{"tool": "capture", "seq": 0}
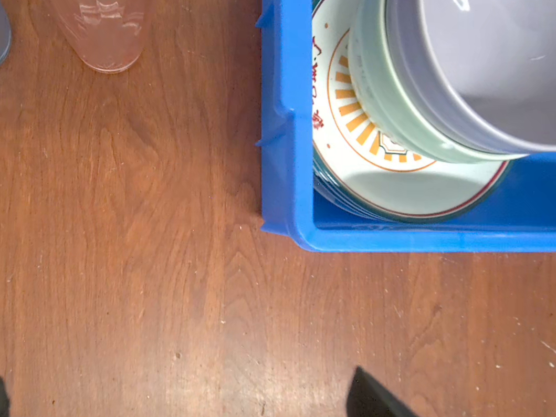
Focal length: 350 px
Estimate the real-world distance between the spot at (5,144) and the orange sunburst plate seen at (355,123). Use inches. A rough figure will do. roughly 11 in
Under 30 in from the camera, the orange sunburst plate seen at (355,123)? yes
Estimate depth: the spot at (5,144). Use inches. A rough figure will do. roughly 9 in
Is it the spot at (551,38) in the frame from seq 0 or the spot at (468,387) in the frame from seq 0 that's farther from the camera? the spot at (468,387) in the frame from seq 0
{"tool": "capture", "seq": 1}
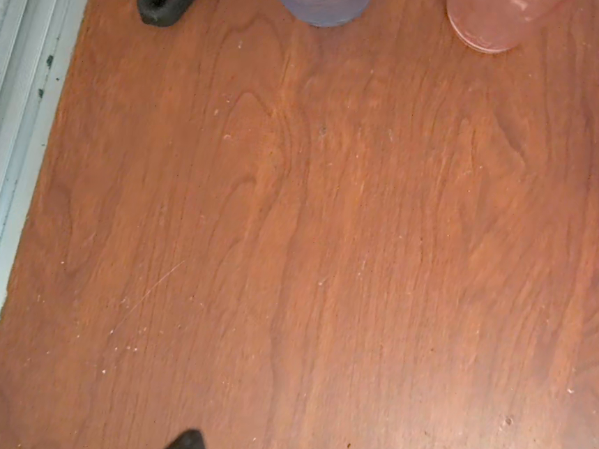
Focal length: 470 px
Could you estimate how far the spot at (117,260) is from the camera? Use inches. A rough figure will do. roughly 13 in
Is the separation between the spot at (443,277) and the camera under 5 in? no
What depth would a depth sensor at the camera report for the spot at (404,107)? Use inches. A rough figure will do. roughly 12 in
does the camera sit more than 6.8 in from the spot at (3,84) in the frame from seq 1 yes
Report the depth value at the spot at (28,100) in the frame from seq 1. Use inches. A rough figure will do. roughly 14 in
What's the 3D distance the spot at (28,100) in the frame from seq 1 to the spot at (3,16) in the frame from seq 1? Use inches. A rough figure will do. roughly 2 in
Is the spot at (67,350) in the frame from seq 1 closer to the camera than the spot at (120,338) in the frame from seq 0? no
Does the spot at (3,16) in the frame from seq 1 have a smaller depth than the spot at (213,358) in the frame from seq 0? no
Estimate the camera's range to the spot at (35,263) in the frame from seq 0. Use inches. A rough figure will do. roughly 9 in
